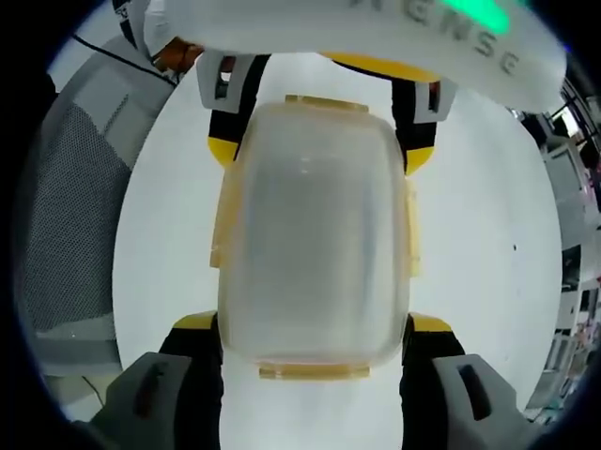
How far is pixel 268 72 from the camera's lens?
0.717ft

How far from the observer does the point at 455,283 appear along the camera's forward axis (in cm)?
17.8

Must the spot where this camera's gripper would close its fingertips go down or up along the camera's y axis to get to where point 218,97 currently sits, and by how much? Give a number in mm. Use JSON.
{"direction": "up", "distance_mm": 120}

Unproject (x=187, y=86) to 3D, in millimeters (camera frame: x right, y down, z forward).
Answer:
(-186, -219, 206)

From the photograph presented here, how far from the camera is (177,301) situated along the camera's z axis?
0.494 feet

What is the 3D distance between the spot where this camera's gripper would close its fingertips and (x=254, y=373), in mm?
101

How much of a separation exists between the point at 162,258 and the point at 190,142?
13.2 centimetres

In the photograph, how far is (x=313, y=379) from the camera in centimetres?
8.3

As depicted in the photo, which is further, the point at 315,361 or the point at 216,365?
the point at 315,361

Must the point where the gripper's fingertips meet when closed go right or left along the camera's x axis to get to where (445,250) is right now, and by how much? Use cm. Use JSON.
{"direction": "right", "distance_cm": 14.3}

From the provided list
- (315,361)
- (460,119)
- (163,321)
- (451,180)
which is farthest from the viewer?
(460,119)

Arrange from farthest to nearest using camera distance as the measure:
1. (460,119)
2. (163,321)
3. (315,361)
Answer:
1. (460,119)
2. (163,321)
3. (315,361)

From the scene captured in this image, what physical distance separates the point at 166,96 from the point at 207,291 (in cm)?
31.0

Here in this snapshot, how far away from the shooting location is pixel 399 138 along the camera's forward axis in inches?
4.33

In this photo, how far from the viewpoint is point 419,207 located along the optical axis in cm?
19.1

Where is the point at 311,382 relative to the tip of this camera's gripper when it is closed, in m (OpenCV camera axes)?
(-0.008, 0.089, 0.018)

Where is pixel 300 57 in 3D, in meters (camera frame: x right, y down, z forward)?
(-0.013, -0.275, 0.233)

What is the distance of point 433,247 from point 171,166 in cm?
30.1

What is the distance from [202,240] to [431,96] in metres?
0.201

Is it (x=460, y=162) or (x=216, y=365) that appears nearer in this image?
(x=216, y=365)

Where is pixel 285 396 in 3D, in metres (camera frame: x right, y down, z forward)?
(-0.021, 0.161, 0.140)

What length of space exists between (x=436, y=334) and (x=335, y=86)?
28.6 cm

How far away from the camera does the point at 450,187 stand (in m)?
0.203

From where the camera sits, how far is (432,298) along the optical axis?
17.2 centimetres

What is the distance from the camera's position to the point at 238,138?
10.5 cm

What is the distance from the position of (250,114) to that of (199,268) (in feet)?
0.448

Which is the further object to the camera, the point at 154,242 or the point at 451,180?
the point at 451,180
